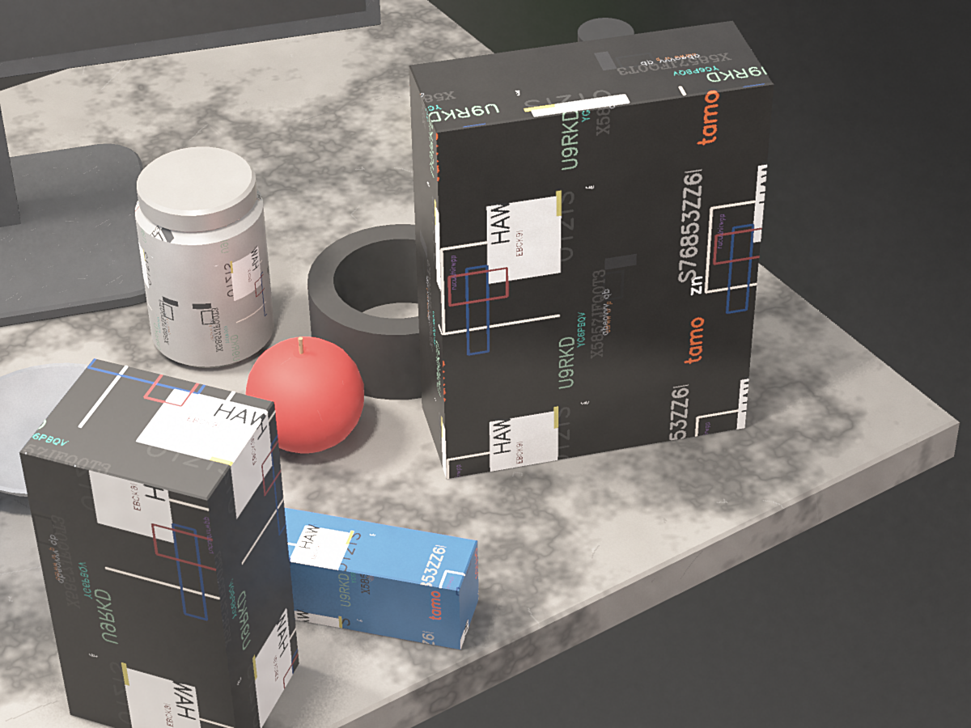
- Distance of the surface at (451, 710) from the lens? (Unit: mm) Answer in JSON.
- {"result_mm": 2221}
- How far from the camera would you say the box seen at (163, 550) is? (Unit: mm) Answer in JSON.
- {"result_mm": 985}
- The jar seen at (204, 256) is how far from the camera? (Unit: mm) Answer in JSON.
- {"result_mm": 1237}
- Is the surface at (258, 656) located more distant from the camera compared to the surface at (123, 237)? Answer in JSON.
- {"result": false}
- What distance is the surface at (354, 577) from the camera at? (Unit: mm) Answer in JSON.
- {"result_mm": 1107}
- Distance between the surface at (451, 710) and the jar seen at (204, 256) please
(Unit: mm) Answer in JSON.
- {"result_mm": 1072}
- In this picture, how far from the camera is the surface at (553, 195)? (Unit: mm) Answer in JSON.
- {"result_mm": 1114}
